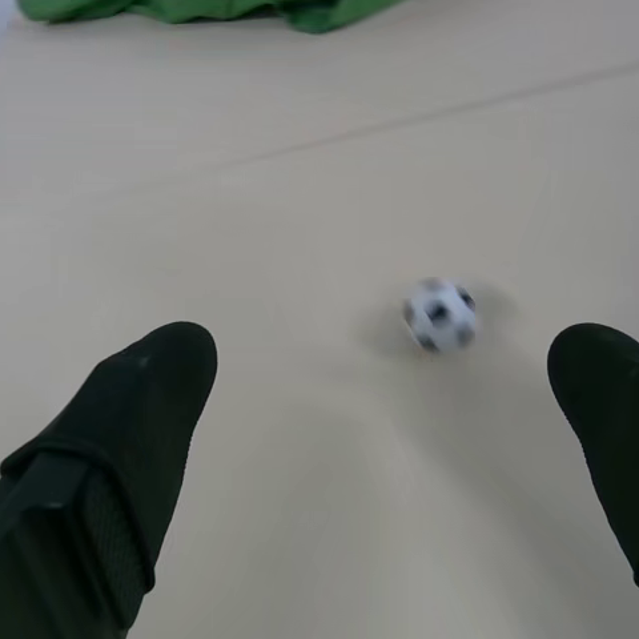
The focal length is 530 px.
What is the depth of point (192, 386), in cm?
9.0
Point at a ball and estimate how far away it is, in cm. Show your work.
Position in the image: (441, 316)
Opposite edges: (404, 315), (475, 315)
Size in the image = 475 - 404 = 71 px
Actual size ≈ 2.3 cm
Distance from the camera = focal length · actual size / size in the image = 530 · 2.3 / 71 = 17.2 cm
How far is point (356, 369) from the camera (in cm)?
16.3
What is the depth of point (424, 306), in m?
0.17
